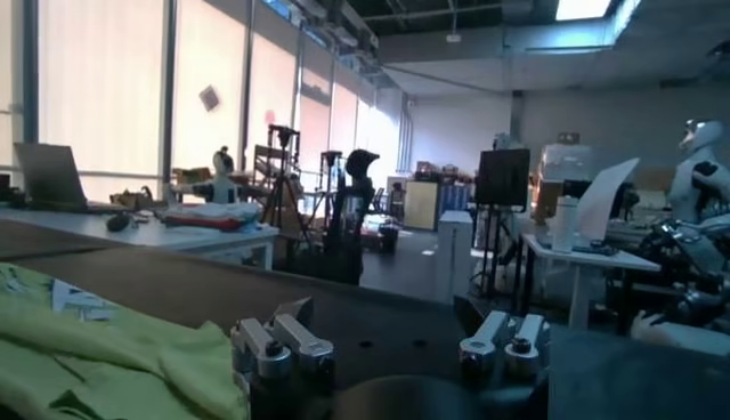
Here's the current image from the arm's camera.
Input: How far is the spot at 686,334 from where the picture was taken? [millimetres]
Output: About 2119 millimetres
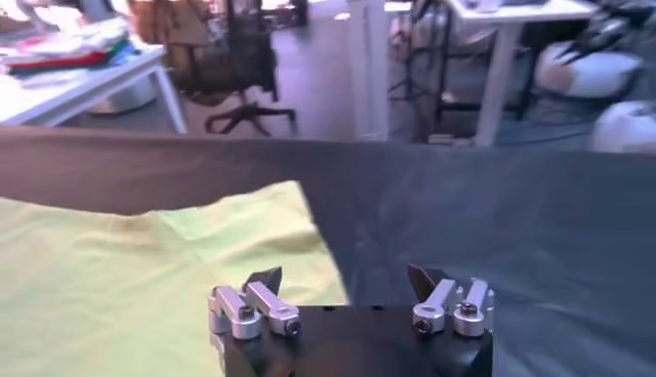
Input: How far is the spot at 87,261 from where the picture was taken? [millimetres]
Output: About 349 millimetres
